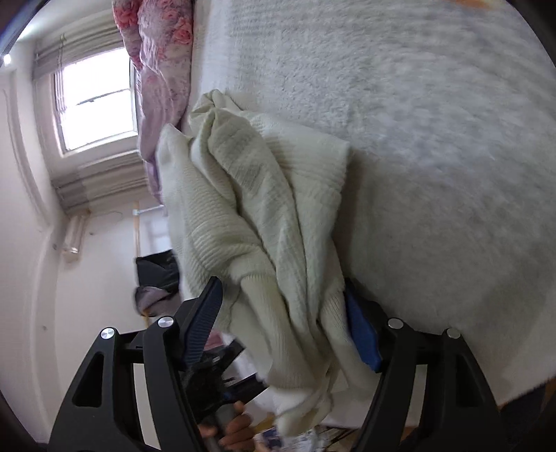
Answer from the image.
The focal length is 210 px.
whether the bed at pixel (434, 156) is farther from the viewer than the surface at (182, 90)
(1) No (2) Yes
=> 1
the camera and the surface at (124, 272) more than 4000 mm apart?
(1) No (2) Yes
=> 1
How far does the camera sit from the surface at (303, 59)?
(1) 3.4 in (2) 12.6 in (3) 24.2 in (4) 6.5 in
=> 1
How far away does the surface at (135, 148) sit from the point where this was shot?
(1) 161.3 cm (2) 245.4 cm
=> 2
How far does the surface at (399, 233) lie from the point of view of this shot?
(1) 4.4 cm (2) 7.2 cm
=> 2
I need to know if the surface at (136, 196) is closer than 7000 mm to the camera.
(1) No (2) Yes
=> 2
